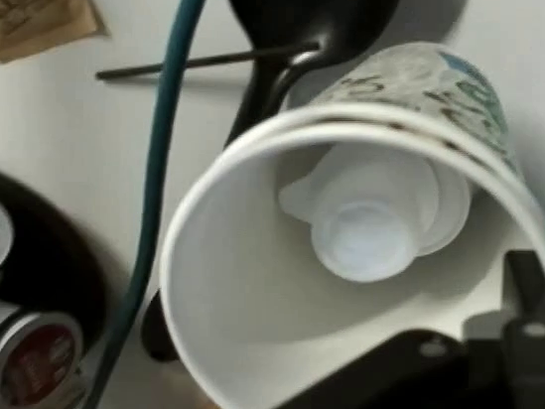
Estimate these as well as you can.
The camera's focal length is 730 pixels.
| the point at (484, 283) depth from viewpoint (metres) | 0.19 |
| the point at (389, 100) distance from the point at (80, 222) (metres) | 0.28 |
| est. distance the point at (223, 133) to the point at (376, 226) (metres) | 0.18 |
| d(the point at (267, 75), the point at (489, 270)) (metres) | 0.14 |
| range delta the point at (80, 222) minus the point at (376, 226) (metres) | 0.23 |
| the point at (223, 133) distance from viewpoint (metres) | 0.35 |
| less depth (the point at (267, 75) vs the point at (389, 100)) | point at (389, 100) |
